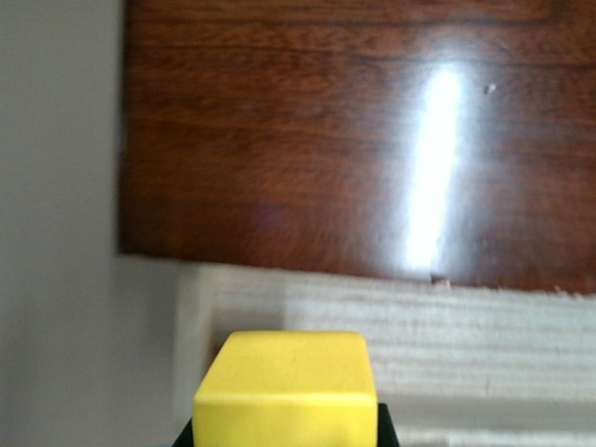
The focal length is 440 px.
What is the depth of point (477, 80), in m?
0.15
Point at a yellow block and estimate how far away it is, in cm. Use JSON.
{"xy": [283, 423], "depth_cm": 11.7}
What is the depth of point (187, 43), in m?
0.14
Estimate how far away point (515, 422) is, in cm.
23.8
